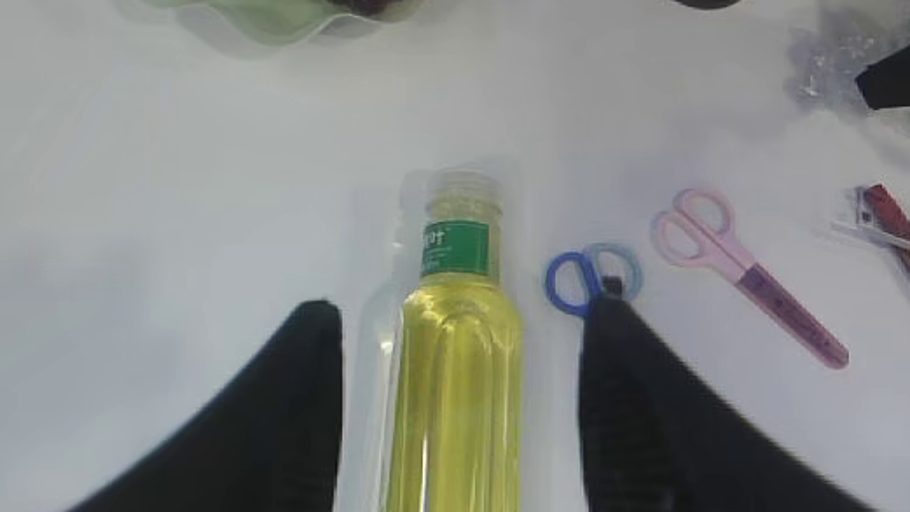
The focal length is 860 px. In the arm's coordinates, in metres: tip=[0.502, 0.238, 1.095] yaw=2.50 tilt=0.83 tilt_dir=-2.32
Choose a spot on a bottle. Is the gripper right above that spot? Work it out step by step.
Bottle: pixel (449, 484)
Spot straight below the gripper: (375, 503)
Error right in the picture ≈ 0.033 m
Error up in the picture ≈ 0.007 m
Picture right, in the arm's axes = (cos(yaw), sin(yaw)) = (cos(2.50), sin(2.50)) = (-0.801, 0.598)
Picture up, in the arm's axes = (-sin(yaw), cos(yaw)) = (-0.598, -0.801)
Move = error right × picture right + error up × picture up = 0.033 × (-0.801, 0.598) + 0.007 × (-0.598, -0.801) = (-0.031, 0.014) m
Goal = tip + move = (0.502, 0.238) + (-0.031, 0.014) = (0.471, 0.252) m
Distance to move = √((-0.031)² + 0.014²) = 0.034 m
Lined up (within 0.02 m)? 0.034 ≥ 0.02, so no
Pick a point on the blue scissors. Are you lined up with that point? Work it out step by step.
Blue scissors: pixel (589, 261)
Spot straight below the gripper: (375, 503)
Error right in the picture ≈ 0.113 m
Error up in the picture ≈ 0.124 m
Picture right, in the arm's axes = (cos(yaw), sin(yaw)) = (cos(2.50), sin(2.50)) = (-0.801, 0.598)
Picture up, in the arm's axes = (-sin(yaw), cos(yaw)) = (-0.598, -0.801)
Move = error right × picture right + error up × picture up = 0.113 × (-0.801, 0.598) + 0.124 × (-0.598, -0.801) = (-0.165, -0.032) m
Goal = tip + move = (0.502, 0.238) + (-0.165, -0.032) = (0.337, 0.206) m
Distance to move = √((-0.165)² + (-0.032)²) = 0.168 m
Lined up (within 0.02 m)? 0.168 ≥ 0.02, so no
